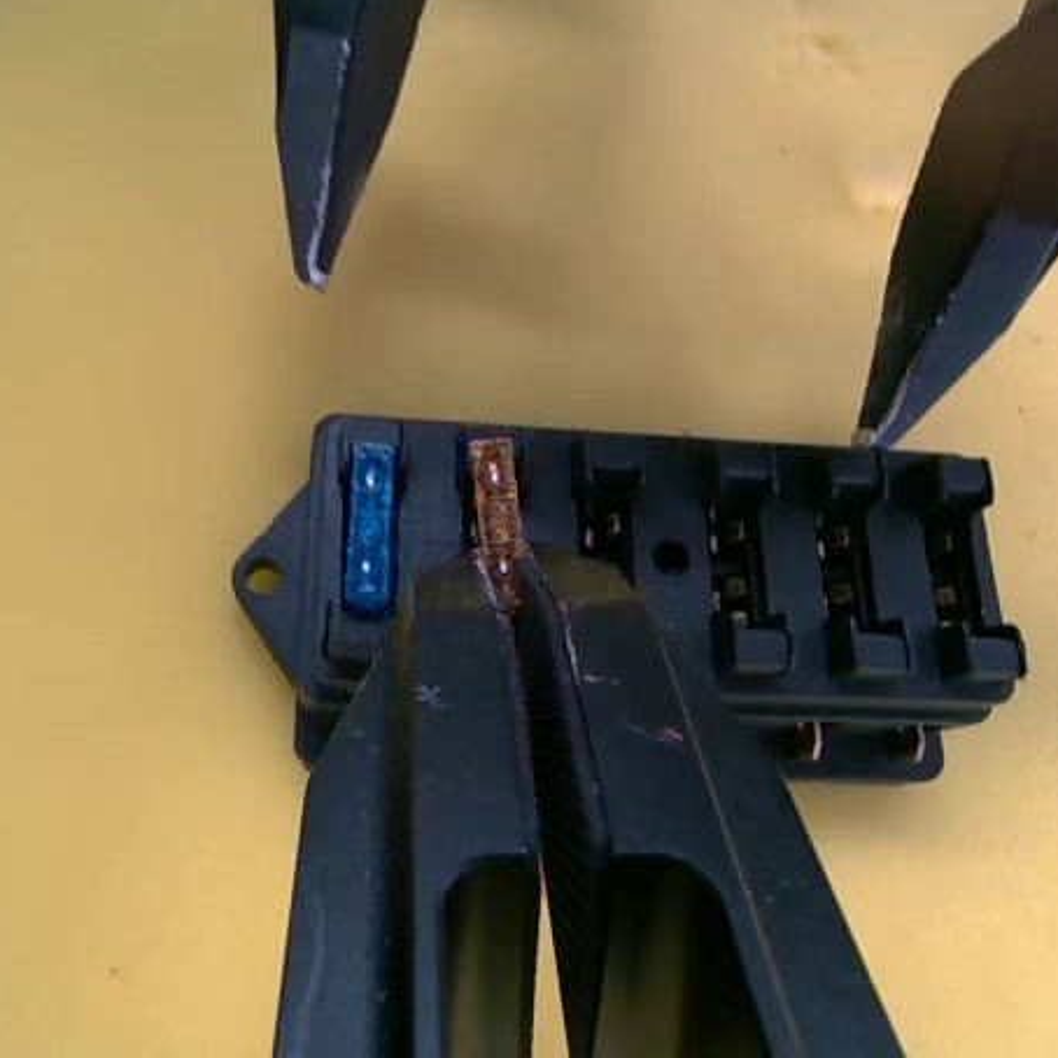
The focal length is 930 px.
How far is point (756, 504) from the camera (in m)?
0.12
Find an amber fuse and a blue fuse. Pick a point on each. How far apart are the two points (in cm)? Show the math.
Amber fuse: pixel (492, 483), depth: about 11.1 cm
Blue fuse: pixel (371, 523), depth: about 11.7 cm
Difference across the image: about 1.6 cm
Depth difference = 11.7 - 11.1 = 0.6 cm
Total distance = sqrt(difference across the image^2 + depth difference^2) = sqrt(1.6^2 + 0.6^2) = 1.7 cm
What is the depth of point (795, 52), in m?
0.18
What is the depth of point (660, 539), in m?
0.12
